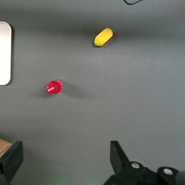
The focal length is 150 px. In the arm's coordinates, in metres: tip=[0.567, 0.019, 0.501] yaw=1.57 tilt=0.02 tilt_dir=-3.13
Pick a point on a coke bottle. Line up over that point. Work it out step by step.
Coke bottle: pixel (54, 88)
Spot straight below the gripper: (72, 92)
Error right in the picture ≈ -0.056 m
Error up in the picture ≈ 0.035 m
Picture right, in the arm's axes = (cos(yaw), sin(yaw)) = (cos(1.57), sin(1.57)) = (0.001, 1.000)
Picture up, in the arm's axes = (-sin(yaw), cos(yaw)) = (-1.000, 0.001)
Move = error right × picture right + error up × picture up = -0.056 × (0.001, 1.000) + 0.035 × (-1.000, 0.001) = (-0.035, -0.056) m
New position = tip + move = (0.567, 0.019) + (-0.035, -0.056) = (0.532, -0.037) m
Length of the move = √((-0.035)² + (-0.056)²) = 0.066 m
Lined up already (within 0.02 m)? 0.066 ≥ 0.02, so no
